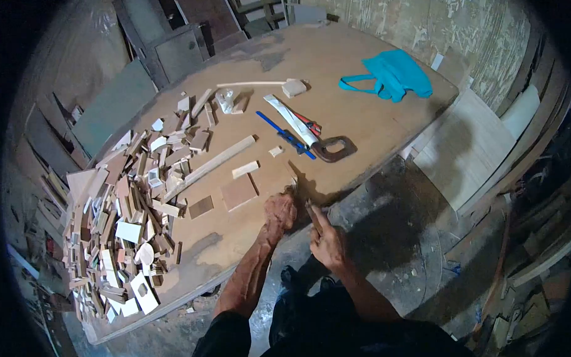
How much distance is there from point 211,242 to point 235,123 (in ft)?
1.42

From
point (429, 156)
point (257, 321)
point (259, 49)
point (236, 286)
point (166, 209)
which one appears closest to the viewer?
point (236, 286)

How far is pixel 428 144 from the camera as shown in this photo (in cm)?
125.6

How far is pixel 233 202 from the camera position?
542mm

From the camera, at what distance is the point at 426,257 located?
3.479 ft

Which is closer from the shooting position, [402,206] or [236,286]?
[236,286]

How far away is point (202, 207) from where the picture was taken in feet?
1.83

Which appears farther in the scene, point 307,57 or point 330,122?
point 307,57

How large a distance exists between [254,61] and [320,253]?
975 mm

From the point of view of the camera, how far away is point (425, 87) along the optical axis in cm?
59.8

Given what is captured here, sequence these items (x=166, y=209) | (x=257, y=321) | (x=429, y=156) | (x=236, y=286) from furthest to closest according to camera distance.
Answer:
1. (x=429, y=156)
2. (x=257, y=321)
3. (x=166, y=209)
4. (x=236, y=286)

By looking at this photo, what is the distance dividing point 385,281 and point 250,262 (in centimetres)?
117.4

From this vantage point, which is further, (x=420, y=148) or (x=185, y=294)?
(x=420, y=148)

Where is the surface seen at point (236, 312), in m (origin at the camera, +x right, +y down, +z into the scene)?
(-0.090, 0.235, 0.270)

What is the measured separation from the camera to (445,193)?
118.4 cm

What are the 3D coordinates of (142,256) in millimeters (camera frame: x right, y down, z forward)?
(-496, 257, 480)

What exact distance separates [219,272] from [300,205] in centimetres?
29.6

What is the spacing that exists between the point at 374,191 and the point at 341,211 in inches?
12.31

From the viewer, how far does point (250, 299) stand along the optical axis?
30.6 centimetres

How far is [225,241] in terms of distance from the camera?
50.3cm

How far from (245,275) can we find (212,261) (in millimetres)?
205

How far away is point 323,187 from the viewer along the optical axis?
1.722ft

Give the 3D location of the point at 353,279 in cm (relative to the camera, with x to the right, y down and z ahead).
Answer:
(13.6, 20.3, 33.1)
